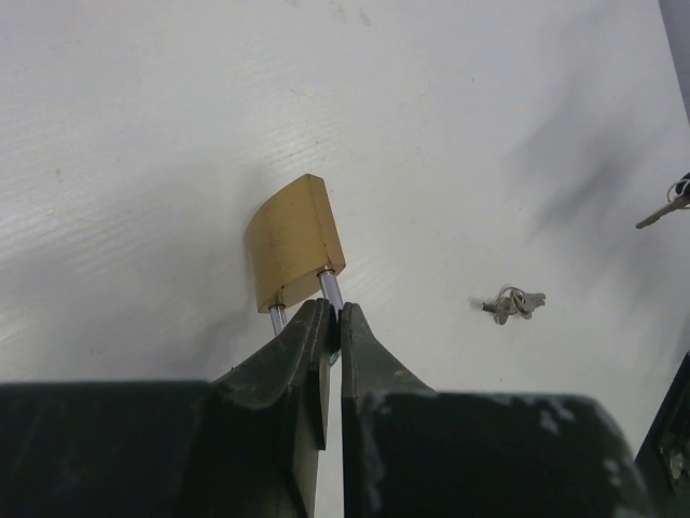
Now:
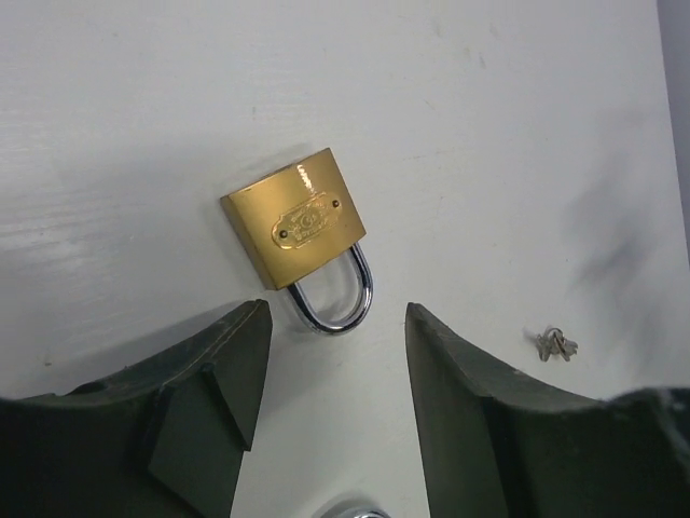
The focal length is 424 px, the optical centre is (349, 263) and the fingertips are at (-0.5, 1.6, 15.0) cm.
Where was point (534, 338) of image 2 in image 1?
[484, 303]
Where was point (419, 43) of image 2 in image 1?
[271, 25]
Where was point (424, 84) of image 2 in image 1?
[285, 70]
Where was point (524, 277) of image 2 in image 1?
[463, 244]
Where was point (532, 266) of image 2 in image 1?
[471, 228]
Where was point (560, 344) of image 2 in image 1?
[517, 303]
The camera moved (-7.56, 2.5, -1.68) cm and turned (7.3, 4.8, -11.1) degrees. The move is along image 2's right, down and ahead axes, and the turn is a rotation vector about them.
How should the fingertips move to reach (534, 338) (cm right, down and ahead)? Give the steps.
In image 1: (484, 303)
Lens distortion: small
With the camera's turn undone = (484, 303) rotated by (-7.3, -4.8, 11.1) degrees = (433, 379)
Shift in x = 433 − 534 = -101 px
Pixels from centre = 433 − 349 = 84 px
Depth = (focal length × move right − pixels from centre × move ahead) / shift = (424 × (-7.56) − 84 × (-1.68)) / (-101) = (-3205.44 − (-141.12)) / (-101) = -3064.32 / (-101) = 30.3 cm
Right of the camera = (x − centre x) × depth / focal length = (534 − 349) × 30.3 / 424 = 13.2 cm
Down from the camera = (y − centre y) × depth / focal length = (338 − 263) × 30.3 / 424 = 5.4 cm
Offset = (right, down, depth) − fingertips = (13.2, 5.4, 30.3) − (-0.5, 1.6, 15.0) = (13.7, 3.8, 15.3) cm
Is that point where the fingertips would close? no
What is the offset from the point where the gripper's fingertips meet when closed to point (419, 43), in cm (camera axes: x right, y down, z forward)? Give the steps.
In image 1: (271, 25)
Lens distortion: small
With the camera's turn undone = (271, 25) rotated by (-7.3, -4.8, 11.1) degrees = (280, 76)
Shift in x = 280 − 419 = -139 px
Pixels from centre = 280 − 349 = -69 px
Depth = (focal length × move right − pixels from centre × move ahead) / shift = (424 × (-7.56) − (-69) × (-1.68)) / (-139) = (-3205.44 − 115.92) / (-139) = -3321.36 / (-139) = 23.9 cm
Right of the camera ≈ 4.0 cm
Down from the camera ≈ -12.5 cm
Offset = (right, down, depth) − fingertips = (4.0, -12.5, 23.9) − (-0.5, 1.6, 15.0) = (4.5, -14.1, 8.9) cm
Is that point where the fingertips would close? no
